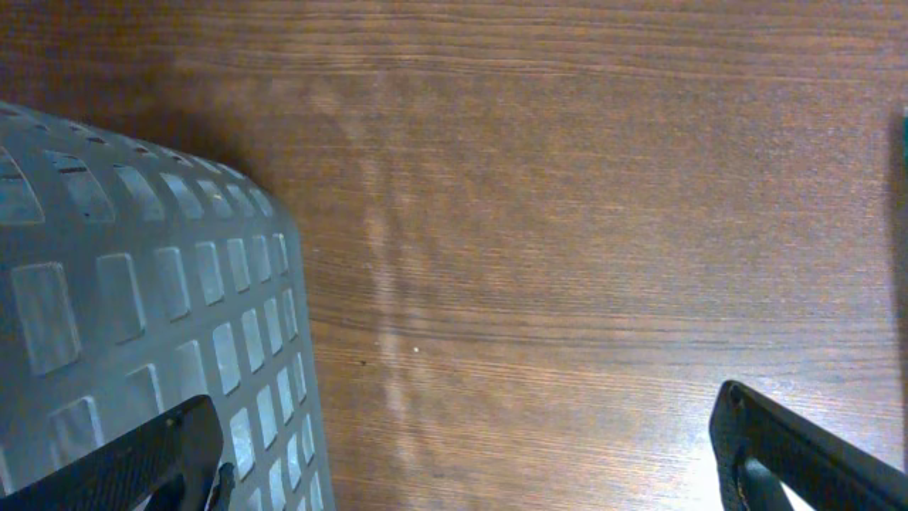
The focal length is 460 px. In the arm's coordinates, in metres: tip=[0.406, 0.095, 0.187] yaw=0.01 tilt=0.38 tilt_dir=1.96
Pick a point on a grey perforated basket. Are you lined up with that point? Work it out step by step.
Grey perforated basket: pixel (156, 317)
Going straight down, the gripper lands at: (499, 278)
Error right in the picture ≈ -0.102 m
Error up in the picture ≈ 0.008 m (measured in the arm's xy plane; from this camera angle, the point appears below the landing spot)
Picture right, in the arm's axes = (cos(yaw), sin(yaw)) = (cos(0.01), sin(0.01)) = (1.000, 0.010)
Picture up, in the arm's axes = (-sin(yaw), cos(yaw)) = (-0.010, 1.000)
Move = error right * picture right + error up * picture up = -0.102 * (1.000, 0.010) + 0.008 * (-0.010, 1.000) = (-0.102, 0.007) m
Goal = tip + move = (0.406, 0.095) + (-0.102, 0.007) = (0.304, 0.102) m
Distance to move = sqrt((-0.102)^2 + 0.007^2) = 0.102 m
Lined up (within 0.02 m)? 0.102 >= 0.02, so no
